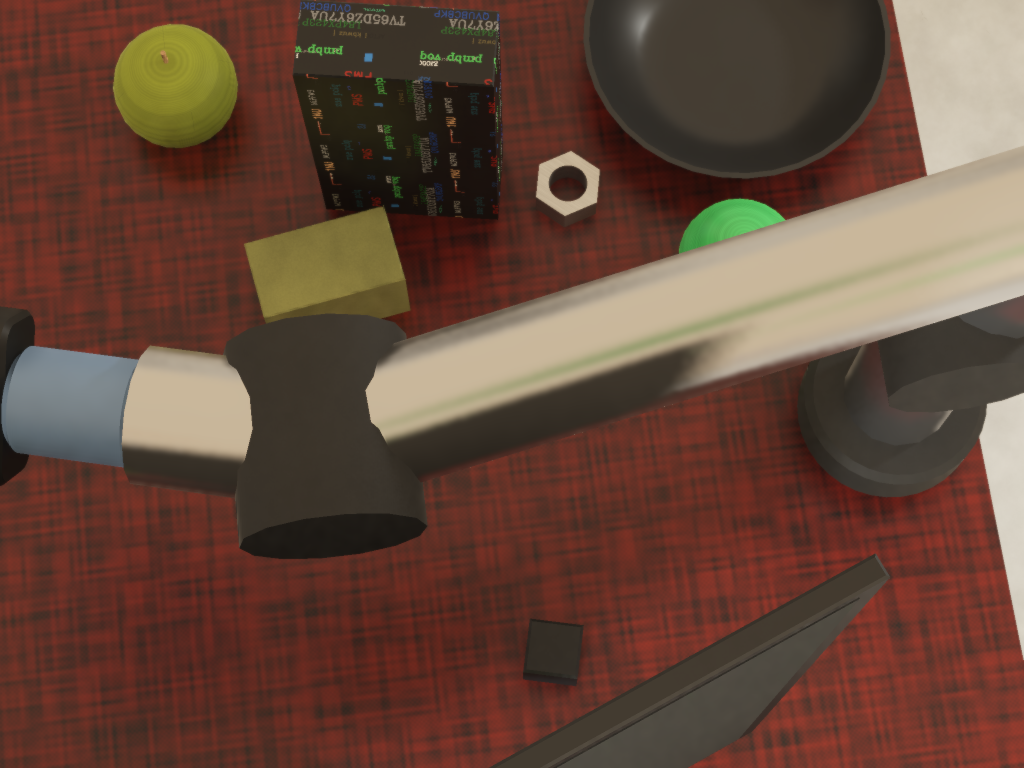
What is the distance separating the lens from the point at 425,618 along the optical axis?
1.017 metres

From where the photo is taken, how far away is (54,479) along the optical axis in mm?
1039

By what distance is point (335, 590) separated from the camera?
1022 millimetres

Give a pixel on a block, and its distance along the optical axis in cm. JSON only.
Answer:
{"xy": [553, 652], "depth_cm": 98.5}

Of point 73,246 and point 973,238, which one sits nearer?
point 973,238

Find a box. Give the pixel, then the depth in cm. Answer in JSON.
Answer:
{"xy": [330, 269], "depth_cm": 101.8}

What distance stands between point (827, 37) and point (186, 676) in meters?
0.481

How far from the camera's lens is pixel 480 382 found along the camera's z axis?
0.734 m

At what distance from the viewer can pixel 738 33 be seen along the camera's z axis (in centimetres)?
110.5

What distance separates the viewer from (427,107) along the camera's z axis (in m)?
0.945

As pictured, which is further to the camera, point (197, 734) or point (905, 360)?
point (197, 734)

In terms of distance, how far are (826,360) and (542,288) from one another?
0.155m

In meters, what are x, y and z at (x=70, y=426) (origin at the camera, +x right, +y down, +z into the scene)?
(-0.164, 0.016, 0.753)

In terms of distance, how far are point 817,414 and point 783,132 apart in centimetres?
16.7

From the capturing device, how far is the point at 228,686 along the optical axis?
1.008 m

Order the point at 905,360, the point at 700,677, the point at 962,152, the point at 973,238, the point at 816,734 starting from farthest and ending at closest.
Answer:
1. the point at 962,152
2. the point at 816,734
3. the point at 905,360
4. the point at 973,238
5. the point at 700,677

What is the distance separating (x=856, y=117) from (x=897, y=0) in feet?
3.420

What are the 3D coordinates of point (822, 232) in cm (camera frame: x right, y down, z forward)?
(11.3, -5.5, 73.6)

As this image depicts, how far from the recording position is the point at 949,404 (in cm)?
89.5
